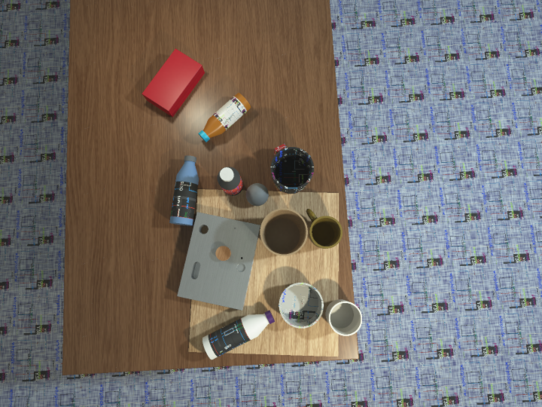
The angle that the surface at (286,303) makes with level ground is 0 degrees.
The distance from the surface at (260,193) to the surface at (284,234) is 12.2cm.
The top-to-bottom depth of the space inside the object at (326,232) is 7.0cm.
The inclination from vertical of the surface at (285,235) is 90 degrees.
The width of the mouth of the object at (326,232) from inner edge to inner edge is 6.7cm.
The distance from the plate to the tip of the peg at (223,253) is 1.4cm.
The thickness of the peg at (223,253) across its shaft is 3.5cm.
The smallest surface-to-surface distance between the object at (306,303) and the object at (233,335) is 2.1cm.
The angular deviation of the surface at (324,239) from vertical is 90 degrees.
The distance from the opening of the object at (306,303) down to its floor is 4.7cm.
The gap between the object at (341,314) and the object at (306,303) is 1.3cm.
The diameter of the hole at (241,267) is 2.1cm.
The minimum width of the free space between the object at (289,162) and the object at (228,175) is 7.3cm.
